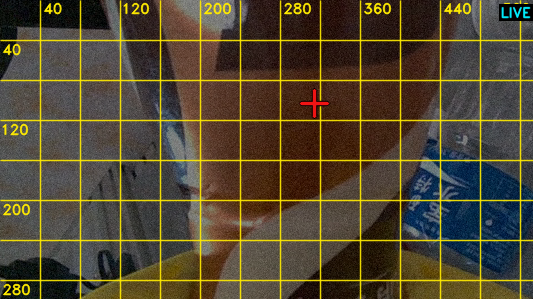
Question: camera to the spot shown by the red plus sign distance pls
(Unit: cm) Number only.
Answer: 5.4

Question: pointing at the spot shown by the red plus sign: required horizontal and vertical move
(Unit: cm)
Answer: 0.1 right, then 5.0 up

